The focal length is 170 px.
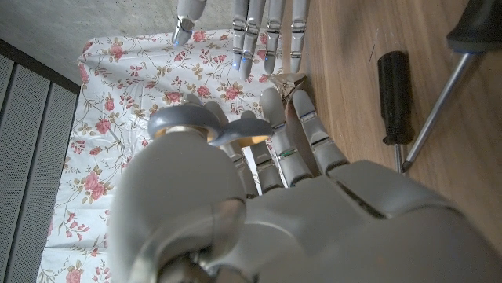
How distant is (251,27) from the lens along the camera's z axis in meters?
0.211

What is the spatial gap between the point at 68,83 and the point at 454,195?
205.4 centimetres

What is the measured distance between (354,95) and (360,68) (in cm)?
3.5

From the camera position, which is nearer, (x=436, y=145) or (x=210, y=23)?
(x=436, y=145)

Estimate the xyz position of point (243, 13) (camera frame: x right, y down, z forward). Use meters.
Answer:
(-0.004, -0.143, 0.206)

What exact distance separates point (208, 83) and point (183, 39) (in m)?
0.613

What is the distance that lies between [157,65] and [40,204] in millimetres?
1264

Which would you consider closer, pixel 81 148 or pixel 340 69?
pixel 340 69

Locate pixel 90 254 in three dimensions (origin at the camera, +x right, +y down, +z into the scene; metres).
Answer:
(-0.530, 0.338, 0.592)

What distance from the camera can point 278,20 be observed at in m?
0.206

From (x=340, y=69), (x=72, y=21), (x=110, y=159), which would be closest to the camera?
(x=340, y=69)

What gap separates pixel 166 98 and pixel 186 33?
620mm

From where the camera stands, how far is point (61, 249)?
596mm

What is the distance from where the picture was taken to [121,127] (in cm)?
70.7

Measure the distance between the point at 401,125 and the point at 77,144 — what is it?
38.31 inches

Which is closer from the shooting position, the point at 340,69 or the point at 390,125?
the point at 390,125

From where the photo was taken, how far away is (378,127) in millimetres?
215

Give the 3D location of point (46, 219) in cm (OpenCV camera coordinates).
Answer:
(-137.6, 46.7, 119.9)

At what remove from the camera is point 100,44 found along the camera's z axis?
0.800 metres

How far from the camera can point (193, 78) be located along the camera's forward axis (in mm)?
774

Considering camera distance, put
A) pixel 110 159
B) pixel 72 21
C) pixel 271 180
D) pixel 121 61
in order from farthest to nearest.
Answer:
1. pixel 72 21
2. pixel 121 61
3. pixel 110 159
4. pixel 271 180

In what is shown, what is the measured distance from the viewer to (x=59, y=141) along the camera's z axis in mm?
1316

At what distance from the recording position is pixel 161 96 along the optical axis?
730mm
